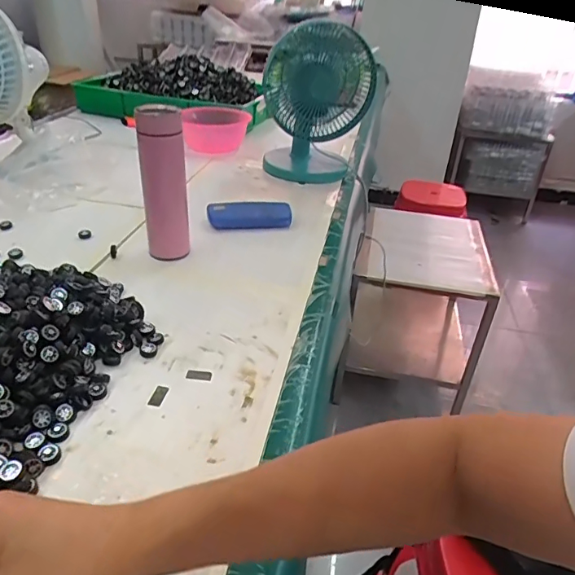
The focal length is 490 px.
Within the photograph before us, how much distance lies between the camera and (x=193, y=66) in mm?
1453

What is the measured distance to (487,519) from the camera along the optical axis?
29.2 cm

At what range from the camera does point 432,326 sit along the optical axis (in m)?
1.746

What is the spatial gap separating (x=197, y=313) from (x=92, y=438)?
0.210 metres

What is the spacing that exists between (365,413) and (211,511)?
1398mm

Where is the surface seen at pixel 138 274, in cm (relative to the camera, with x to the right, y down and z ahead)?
(-21.5, -1.9, 70.3)

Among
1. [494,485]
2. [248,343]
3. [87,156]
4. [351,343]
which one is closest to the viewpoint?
[494,485]

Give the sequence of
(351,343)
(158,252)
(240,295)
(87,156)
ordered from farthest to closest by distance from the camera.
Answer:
(351,343) → (87,156) → (158,252) → (240,295)

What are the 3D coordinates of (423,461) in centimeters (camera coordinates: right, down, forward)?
(8.5, 10.9, 30.5)

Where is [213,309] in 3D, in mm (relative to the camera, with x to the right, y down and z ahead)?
(-97, 28, 641)

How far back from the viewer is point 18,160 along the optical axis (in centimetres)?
101.1

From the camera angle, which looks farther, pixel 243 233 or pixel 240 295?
pixel 243 233

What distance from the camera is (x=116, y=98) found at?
4.608ft

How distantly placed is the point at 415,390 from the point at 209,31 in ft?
6.976

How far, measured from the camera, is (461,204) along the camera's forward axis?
207.7 cm

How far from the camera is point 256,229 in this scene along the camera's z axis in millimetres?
854

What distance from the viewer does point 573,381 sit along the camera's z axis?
189.4 centimetres

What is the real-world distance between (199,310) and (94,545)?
38.7 cm

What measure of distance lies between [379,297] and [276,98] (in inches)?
32.40

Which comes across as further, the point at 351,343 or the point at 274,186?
the point at 351,343

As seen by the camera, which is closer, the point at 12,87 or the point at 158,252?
the point at 158,252

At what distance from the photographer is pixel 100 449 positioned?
453 mm

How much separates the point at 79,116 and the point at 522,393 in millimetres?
1804
